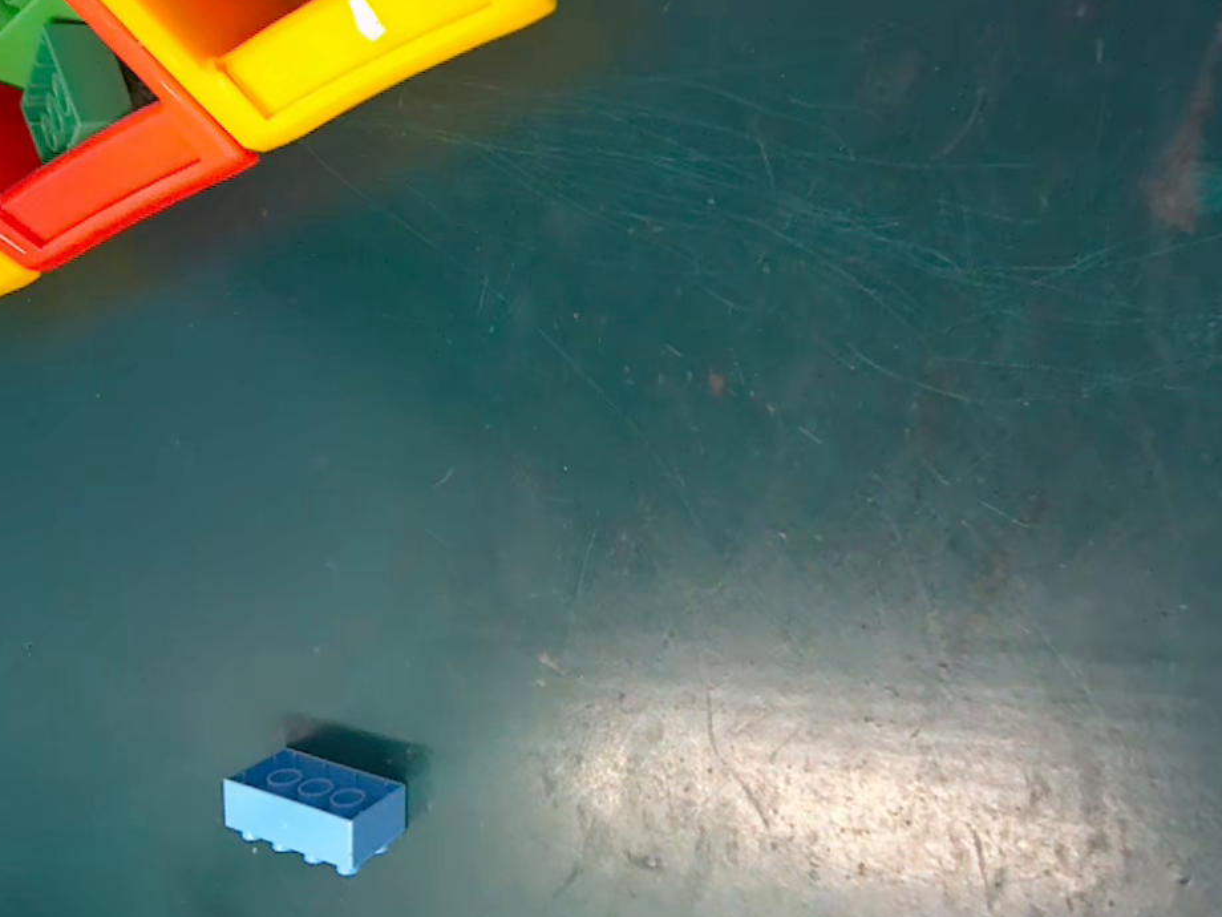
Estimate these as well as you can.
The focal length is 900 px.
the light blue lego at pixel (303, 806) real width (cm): 4
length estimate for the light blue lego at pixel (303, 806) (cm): 7
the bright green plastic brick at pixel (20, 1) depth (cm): 30
